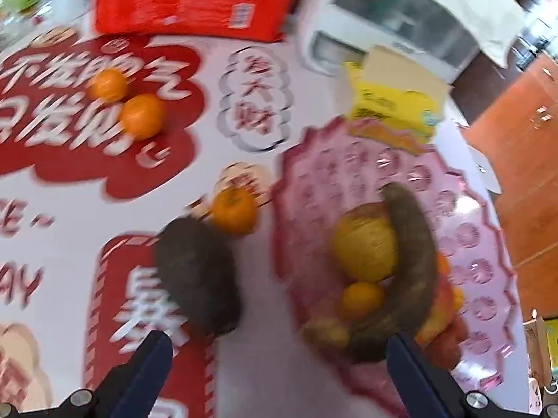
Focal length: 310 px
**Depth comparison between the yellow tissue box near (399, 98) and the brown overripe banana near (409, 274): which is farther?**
yellow tissue box

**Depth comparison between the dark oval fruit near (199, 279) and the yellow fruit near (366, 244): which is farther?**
yellow fruit

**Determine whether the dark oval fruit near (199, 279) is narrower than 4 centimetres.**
No.

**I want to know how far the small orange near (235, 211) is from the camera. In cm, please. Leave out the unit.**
23.2

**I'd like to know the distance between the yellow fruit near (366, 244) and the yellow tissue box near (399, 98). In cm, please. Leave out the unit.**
24.6

